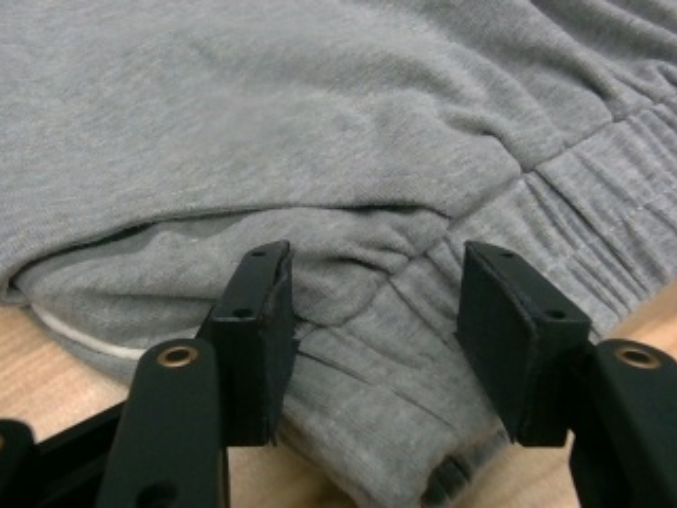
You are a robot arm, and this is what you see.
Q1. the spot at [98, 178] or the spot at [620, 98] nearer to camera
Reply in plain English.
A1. From the camera's viewpoint, the closer of the spot at [98, 178] and the spot at [620, 98] is the spot at [98, 178].

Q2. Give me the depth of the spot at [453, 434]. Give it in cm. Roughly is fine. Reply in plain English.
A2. The range from the camera to the spot at [453, 434] is 9 cm.

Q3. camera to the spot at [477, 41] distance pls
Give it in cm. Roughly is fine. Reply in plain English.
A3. The z-distance from the camera to the spot at [477, 41] is 16 cm.

